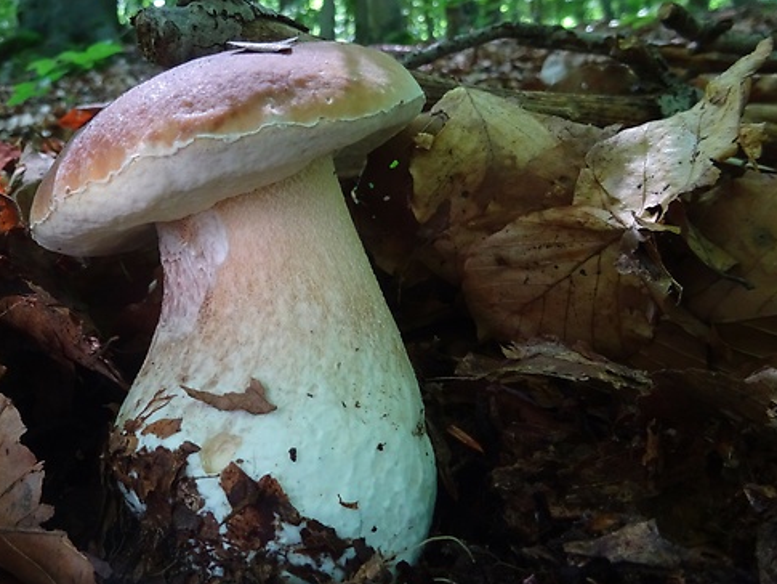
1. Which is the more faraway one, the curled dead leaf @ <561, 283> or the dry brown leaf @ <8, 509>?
The curled dead leaf
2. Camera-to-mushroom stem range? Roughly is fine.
264 mm
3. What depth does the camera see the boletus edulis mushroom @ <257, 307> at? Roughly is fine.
271 mm
